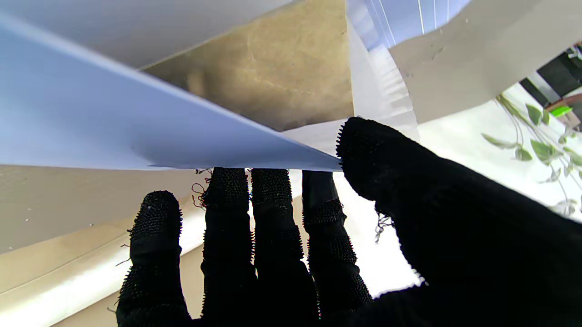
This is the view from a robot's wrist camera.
> Depth difference? the point at (x=43, y=229) vs. the point at (x=372, y=66). In cm, please. Round it.
6 cm
> Estimate the distance between the camera and the point at (x=118, y=221). In cm, please. Round it.
41 cm
> Is it the case that the point at (x=60, y=202) is closer to the camera than the point at (x=488, y=47)?
yes
> I want to know how far the point at (x=438, y=151) is from the camera. In cm, please. Round it.
59 cm
> Does the point at (x=493, y=43) fall at a range of less than 60 cm from the camera?
yes
